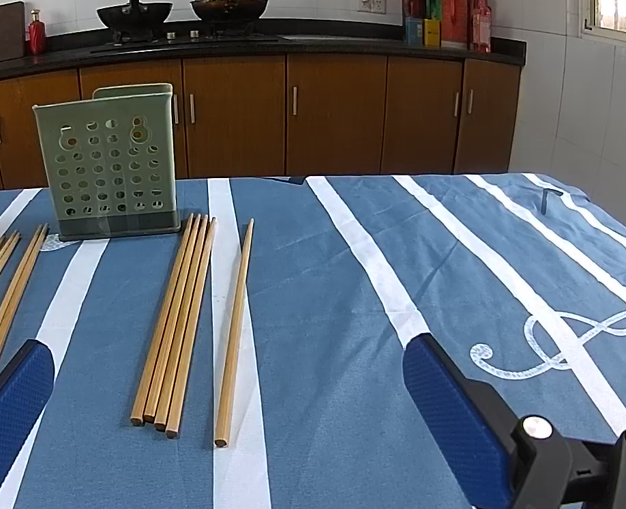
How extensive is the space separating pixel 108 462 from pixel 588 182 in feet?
6.090

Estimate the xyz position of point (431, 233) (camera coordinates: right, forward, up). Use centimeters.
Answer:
(12.9, 44.6, 2.1)

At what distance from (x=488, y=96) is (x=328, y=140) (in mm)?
810

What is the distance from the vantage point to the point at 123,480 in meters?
0.177

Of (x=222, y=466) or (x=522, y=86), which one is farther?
(x=522, y=86)

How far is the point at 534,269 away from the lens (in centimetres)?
38.9

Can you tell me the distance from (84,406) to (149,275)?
0.146 meters

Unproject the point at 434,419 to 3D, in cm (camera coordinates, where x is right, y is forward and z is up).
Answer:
(3.2, 9.7, -4.1)

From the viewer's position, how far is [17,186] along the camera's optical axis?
1314mm

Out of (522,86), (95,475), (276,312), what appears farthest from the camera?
(522,86)

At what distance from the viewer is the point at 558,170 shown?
5.333 feet

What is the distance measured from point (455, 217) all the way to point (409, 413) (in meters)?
0.305

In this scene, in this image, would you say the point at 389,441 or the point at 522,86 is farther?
the point at 522,86

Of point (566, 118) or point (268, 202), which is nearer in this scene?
point (268, 202)

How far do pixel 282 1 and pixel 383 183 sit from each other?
5.445 feet

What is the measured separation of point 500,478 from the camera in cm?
6.6

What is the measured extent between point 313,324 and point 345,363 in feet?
0.144

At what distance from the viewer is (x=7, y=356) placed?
0.229 metres

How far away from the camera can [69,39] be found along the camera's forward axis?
5.032 feet

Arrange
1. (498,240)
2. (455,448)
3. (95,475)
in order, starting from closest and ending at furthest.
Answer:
1. (455,448)
2. (95,475)
3. (498,240)

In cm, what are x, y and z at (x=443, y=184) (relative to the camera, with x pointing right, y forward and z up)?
(19.1, 58.4, 9.6)

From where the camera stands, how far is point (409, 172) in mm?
1791

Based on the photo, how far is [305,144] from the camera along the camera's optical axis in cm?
159.0
